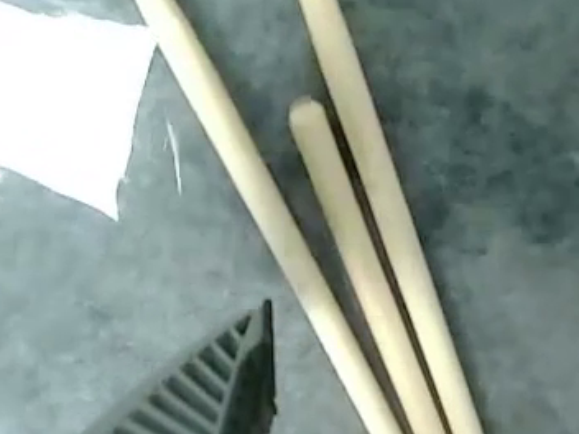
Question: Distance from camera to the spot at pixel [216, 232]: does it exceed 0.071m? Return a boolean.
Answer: True

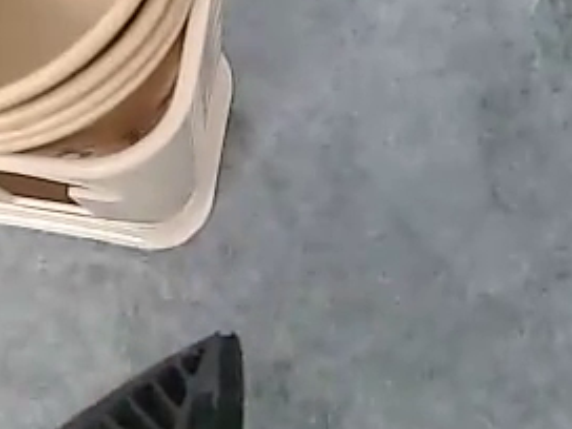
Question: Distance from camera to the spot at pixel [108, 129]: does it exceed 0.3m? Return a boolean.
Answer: False

